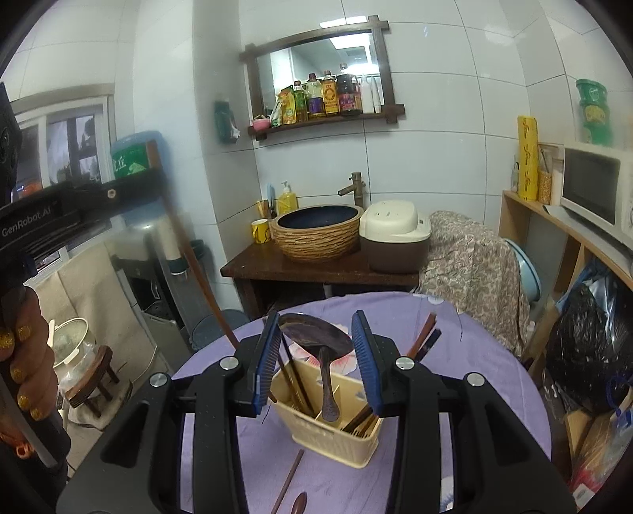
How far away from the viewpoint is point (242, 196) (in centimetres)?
113.9

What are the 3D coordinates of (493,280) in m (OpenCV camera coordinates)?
(0.594, 0.082, 0.656)

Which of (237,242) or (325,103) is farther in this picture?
(237,242)

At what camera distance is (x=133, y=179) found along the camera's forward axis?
0.328 feet

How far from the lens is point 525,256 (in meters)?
0.728

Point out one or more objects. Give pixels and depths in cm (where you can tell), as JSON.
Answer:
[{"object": "caddy", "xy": [332, 431], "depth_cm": 20.3}, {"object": "purple floral cloth", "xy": [481, 352], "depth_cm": 39.4}, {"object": "dark metal spoon", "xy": [320, 348]}]

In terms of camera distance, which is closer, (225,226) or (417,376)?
(417,376)

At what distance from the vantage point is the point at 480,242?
643 mm

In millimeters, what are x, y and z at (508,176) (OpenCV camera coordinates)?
(942, -388, 869)

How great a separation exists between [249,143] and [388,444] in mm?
1331

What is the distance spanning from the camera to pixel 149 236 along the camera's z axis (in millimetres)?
784

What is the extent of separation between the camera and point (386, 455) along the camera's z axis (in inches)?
10.46

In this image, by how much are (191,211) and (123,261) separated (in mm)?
421

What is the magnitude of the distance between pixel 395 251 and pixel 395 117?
2.140 ft

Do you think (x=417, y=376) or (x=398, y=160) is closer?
(x=417, y=376)

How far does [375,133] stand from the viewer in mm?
1006

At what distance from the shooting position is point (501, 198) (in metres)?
0.927

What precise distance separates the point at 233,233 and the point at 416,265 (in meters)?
0.799
